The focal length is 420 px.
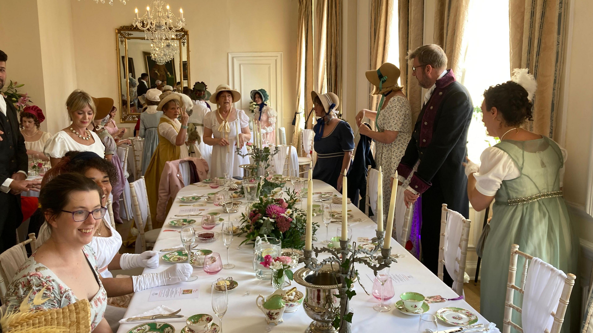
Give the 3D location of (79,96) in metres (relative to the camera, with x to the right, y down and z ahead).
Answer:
(-1.60, -0.51, 3.10)

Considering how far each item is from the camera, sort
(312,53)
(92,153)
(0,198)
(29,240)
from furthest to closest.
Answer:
1. (312,53)
2. (0,198)
3. (92,153)
4. (29,240)

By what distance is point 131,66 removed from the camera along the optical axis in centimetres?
925

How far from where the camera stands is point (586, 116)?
202 centimetres

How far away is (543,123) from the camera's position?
90.3 inches

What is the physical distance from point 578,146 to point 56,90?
7802mm

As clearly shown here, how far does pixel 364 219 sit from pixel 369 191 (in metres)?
0.82

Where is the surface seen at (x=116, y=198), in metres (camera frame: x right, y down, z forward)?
(-2.21, 0.39, 5.17)

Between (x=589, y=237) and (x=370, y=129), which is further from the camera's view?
(x=370, y=129)

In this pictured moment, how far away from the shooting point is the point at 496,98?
2.21m

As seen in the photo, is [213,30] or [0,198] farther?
[213,30]

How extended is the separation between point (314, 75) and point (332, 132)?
14.1 ft

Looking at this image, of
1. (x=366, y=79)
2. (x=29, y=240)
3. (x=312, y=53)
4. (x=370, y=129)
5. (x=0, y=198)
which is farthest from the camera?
(x=312, y=53)

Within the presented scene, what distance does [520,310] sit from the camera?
1.67 meters

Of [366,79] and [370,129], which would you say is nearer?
[370,129]

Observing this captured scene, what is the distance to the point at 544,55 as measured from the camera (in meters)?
2.28

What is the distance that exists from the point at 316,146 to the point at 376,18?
5.89 ft

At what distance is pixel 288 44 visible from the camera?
32.4 ft

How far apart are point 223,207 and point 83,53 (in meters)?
7.80

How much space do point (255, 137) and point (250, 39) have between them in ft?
20.5

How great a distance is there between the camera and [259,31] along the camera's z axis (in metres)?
9.71

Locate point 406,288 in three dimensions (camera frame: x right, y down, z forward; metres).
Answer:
(0.47, 0.52, 1.80)

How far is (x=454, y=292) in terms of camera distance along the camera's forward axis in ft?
5.77
